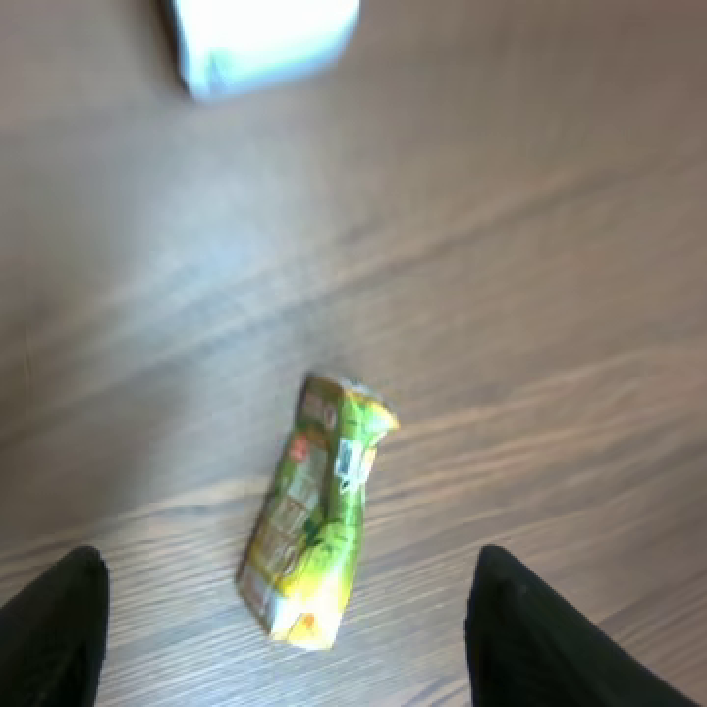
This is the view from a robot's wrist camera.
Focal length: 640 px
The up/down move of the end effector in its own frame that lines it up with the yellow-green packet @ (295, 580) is 7 inches down.
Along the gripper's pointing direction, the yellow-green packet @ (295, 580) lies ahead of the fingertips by 6 inches.
